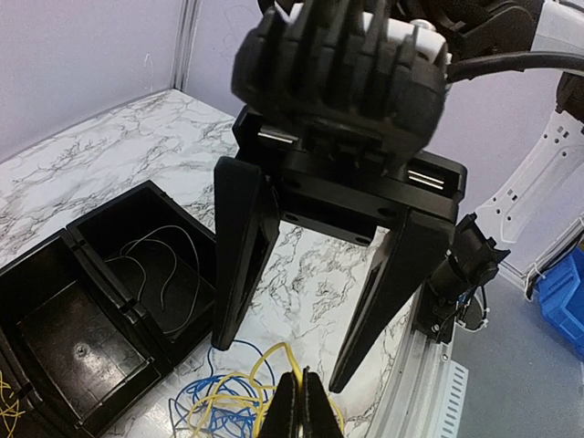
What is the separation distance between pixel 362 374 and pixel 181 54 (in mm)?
802

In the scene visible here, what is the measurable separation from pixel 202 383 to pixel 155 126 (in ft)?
1.639

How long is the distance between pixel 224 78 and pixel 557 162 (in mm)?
704

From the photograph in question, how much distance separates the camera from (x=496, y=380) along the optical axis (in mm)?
372

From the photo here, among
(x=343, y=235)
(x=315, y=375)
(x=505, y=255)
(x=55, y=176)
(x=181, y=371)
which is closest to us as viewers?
(x=315, y=375)

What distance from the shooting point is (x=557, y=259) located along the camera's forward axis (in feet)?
1.655

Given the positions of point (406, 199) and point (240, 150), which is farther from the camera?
point (240, 150)

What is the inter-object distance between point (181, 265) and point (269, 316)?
0.126m

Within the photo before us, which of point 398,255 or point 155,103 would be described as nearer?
point 398,255

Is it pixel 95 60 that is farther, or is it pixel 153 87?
pixel 153 87

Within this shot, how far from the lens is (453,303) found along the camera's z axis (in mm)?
440

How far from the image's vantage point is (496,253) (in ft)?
1.157

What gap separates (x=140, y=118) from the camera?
0.568m

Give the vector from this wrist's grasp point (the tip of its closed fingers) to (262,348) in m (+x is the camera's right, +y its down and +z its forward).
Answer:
(-0.041, 0.084, 0.233)

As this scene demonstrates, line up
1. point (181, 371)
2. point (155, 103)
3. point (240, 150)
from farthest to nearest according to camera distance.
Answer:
point (155, 103) → point (181, 371) → point (240, 150)

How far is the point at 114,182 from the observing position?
42.6 centimetres

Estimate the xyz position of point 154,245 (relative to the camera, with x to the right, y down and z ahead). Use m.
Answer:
(-0.185, 0.026, 0.370)

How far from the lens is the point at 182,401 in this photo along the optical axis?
0.257 meters

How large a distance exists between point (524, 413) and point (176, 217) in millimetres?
586

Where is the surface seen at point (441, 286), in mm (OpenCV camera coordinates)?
(222, 94, 436)

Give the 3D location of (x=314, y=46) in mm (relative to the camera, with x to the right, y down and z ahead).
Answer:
(3, -28, 42)

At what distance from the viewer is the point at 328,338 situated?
14.02 inches

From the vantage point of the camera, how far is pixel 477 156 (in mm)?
533

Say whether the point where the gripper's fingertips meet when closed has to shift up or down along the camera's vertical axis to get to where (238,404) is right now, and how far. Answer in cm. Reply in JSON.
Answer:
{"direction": "down", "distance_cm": 12.8}

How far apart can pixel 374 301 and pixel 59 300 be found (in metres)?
0.349

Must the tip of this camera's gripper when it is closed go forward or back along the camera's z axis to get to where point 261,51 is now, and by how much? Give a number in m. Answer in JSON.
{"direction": "back", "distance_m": 0.052}

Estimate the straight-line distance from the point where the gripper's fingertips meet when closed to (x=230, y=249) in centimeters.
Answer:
5.6
